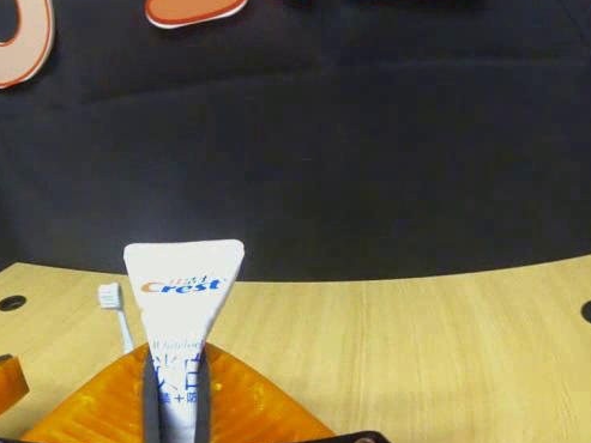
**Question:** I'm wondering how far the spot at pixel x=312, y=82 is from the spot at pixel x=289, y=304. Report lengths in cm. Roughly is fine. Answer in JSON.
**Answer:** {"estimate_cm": 30}

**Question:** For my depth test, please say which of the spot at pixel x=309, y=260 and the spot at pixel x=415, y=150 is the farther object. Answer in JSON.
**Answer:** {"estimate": "spot at pixel x=309, y=260"}

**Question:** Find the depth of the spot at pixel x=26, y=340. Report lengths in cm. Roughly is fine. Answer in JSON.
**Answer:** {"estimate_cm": 40}

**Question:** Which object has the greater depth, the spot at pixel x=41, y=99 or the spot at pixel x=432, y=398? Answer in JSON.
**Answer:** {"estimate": "spot at pixel x=41, y=99"}

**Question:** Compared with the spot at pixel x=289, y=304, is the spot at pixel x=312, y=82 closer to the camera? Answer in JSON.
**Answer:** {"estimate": true}

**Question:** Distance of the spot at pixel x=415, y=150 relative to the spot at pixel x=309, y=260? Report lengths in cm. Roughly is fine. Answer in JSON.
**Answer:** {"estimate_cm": 21}

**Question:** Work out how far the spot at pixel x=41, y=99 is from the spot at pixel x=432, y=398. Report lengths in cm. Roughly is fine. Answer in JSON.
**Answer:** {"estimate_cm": 63}

